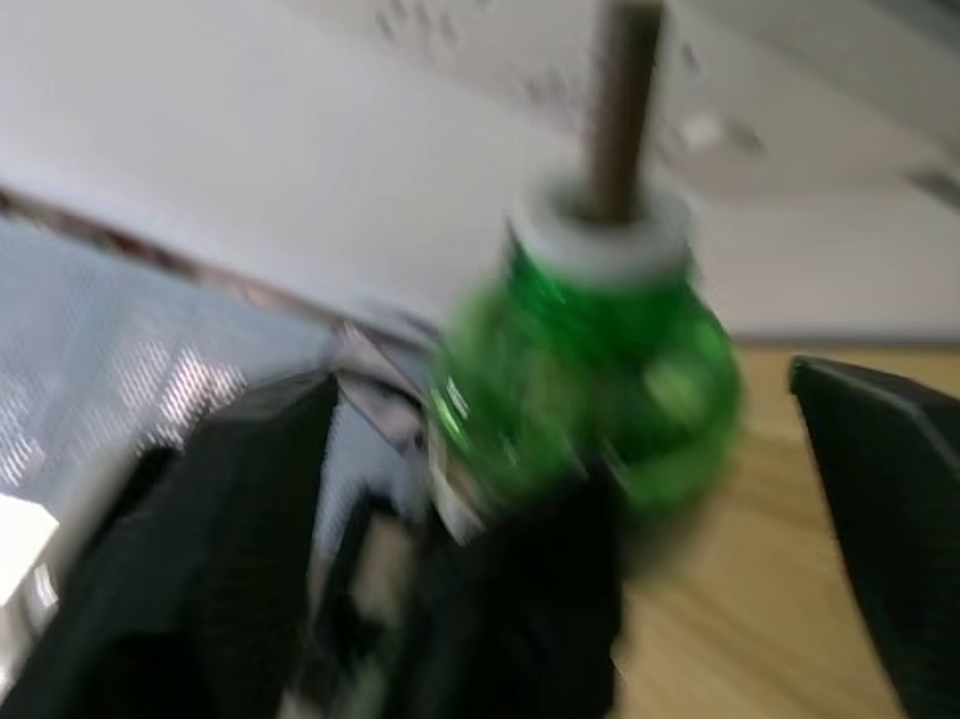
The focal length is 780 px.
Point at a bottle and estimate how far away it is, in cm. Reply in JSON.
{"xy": [587, 354], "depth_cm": 9.2}
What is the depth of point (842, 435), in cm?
9.6
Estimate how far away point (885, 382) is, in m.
0.092
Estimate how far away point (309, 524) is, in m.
0.096
